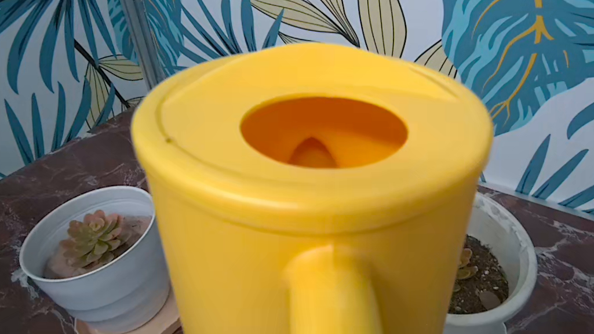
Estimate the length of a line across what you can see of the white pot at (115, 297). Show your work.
Actual span ≈ 14.9 cm
Edges: (78, 196), (107, 332)
Span in pixels = √((107 - 78)² + (332 - 196)²) = 139 px
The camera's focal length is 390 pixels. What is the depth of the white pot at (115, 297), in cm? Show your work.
Depth = focal length · actual span / span in pixels = 390 · 14.9 / 139 = 41.8 cm
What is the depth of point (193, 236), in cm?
8.1
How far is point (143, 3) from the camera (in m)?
0.85
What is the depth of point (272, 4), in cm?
70.8
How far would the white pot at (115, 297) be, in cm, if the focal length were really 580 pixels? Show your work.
Depth = focal length · actual span / span in pixels = 580 · 14.9 / 139 = 62.2 cm
